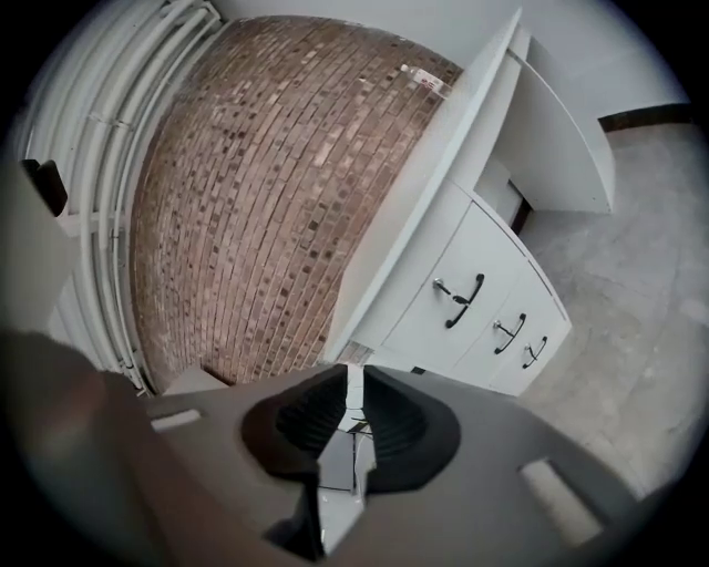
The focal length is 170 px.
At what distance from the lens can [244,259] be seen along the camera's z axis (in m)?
0.827

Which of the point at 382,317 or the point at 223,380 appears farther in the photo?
the point at 223,380

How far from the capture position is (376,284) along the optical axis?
204 millimetres

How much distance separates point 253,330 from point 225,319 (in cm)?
21.5

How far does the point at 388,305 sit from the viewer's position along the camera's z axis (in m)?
0.288

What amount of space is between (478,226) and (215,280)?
1.237 metres

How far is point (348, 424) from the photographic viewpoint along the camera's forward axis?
1184 mm

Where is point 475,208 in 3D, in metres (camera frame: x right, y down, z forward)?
(0.207, -0.124, 0.238)

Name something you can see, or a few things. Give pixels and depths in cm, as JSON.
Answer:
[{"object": "desk", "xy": [443, 166], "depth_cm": 16.4}]

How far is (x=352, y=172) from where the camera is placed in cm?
71.5

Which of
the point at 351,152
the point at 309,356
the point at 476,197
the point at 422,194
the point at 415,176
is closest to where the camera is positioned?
the point at 422,194

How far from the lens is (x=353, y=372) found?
104.0 centimetres

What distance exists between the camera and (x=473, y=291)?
0.281m

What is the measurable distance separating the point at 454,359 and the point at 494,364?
15.5cm

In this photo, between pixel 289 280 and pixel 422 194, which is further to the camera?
pixel 289 280

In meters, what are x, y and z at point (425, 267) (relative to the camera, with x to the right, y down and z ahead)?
(0.119, -0.023, 0.268)

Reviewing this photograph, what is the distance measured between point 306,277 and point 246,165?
27.02 inches

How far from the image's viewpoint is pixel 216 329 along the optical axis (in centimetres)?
95.9
